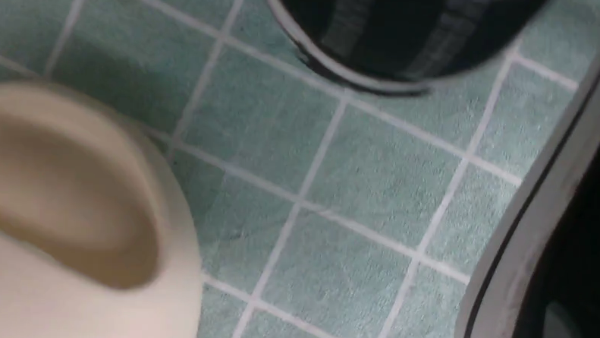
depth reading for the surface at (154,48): 9.5 inches.
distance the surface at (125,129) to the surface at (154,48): 1.4 inches.
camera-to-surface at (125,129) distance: 8.8 inches.
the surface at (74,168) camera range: 9.0 inches.
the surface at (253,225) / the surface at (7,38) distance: 4.2 inches.
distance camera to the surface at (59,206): 9.0 inches.
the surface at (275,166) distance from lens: 9.7 inches.
